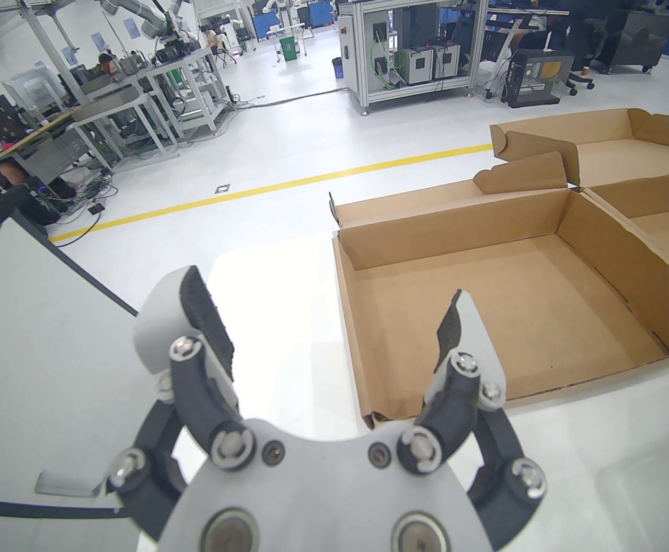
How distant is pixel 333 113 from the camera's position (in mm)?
2611

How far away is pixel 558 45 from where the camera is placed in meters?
1.899

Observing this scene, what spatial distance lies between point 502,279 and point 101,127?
3794 mm

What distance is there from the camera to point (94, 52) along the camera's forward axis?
366.8 centimetres

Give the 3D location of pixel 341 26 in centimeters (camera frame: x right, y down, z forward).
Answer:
(19.1, -233.5, 218.3)

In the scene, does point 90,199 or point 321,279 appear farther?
point 90,199

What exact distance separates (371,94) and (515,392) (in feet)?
9.425

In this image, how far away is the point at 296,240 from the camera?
43.1 cm

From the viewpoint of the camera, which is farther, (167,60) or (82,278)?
(167,60)

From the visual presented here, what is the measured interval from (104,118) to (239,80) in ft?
8.223

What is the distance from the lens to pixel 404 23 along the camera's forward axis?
88.92 inches

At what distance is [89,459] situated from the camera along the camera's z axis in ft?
1.224

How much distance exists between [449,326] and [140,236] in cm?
213.4

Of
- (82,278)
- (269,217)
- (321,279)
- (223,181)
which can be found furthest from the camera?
(223,181)

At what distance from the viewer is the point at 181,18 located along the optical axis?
2.546 metres

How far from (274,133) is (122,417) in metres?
2.714

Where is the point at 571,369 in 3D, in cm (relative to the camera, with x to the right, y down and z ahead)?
(24.1, 8.8, 22.3)

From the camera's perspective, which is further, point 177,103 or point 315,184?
point 177,103

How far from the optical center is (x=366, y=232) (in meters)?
0.328

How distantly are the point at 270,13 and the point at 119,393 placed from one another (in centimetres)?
720.7

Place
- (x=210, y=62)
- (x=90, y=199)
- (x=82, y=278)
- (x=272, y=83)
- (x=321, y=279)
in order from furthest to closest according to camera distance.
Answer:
(x=272, y=83) → (x=210, y=62) → (x=90, y=199) → (x=82, y=278) → (x=321, y=279)

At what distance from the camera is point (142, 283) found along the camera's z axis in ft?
4.633

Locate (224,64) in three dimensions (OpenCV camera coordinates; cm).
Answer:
(-195.2, -432.7, 480.1)
